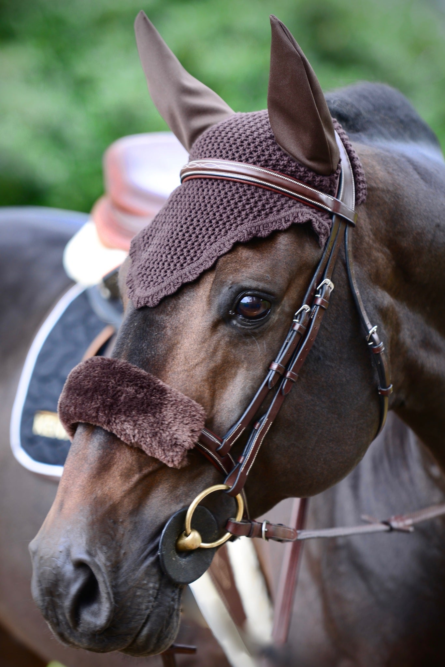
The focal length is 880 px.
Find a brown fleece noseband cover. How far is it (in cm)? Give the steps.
Pixel: (131, 409)
Edges: (66, 381), (198, 437)
Size in the image = √((198 - 66)² + (437 - 381)²) = 143 px
Real size ≈ 16.4 cm
Depth = focal length × real size / size in the image = 880 × 16.4 / 143 = 100.9 cm
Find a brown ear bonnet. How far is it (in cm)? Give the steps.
Pixel: (209, 222)
Edges: (119, 435), (289, 32)
Size in the image = √((289 - 119)² + (435 - 32)²) = 437 px
Real size ≈ 52.8 cm
Depth = focal length × real size / size in the image = 880 × 52.8 / 437 = 106.3 cm
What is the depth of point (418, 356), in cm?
121.9
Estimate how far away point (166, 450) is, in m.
1.01
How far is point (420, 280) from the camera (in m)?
1.20
